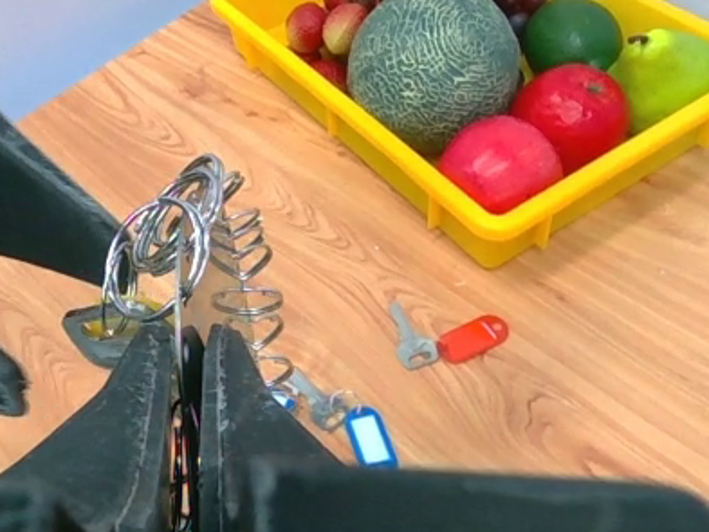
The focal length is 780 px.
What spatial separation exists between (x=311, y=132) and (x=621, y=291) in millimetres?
267

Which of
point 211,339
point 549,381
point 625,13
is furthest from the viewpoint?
point 625,13

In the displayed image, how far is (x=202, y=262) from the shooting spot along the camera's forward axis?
146 mm

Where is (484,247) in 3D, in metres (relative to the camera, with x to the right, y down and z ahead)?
(0.082, -0.012, 0.541)

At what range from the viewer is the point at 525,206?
51.0 cm

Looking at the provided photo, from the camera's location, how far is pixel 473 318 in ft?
1.76

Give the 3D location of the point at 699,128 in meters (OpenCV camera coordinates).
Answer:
(0.232, -0.095, 0.596)

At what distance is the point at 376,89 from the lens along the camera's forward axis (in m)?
0.56

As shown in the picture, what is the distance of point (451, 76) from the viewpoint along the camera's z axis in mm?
541

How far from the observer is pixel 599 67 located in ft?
2.03

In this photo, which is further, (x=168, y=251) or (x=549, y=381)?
(x=549, y=381)

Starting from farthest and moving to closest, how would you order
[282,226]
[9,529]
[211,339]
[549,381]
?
[282,226]
[549,381]
[211,339]
[9,529]

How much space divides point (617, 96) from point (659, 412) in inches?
8.26

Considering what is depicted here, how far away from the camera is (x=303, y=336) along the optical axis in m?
0.53

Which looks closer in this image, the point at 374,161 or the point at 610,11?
the point at 374,161

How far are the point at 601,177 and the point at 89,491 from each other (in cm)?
49.3

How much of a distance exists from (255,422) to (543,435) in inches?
16.21

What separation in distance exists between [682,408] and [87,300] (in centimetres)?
39.1

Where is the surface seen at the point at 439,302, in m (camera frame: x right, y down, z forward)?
(0.053, 0.024, 0.545)

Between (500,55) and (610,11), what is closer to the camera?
(500,55)

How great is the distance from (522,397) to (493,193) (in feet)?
0.42

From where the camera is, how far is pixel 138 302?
148 millimetres

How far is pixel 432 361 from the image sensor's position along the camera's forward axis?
1.686 feet
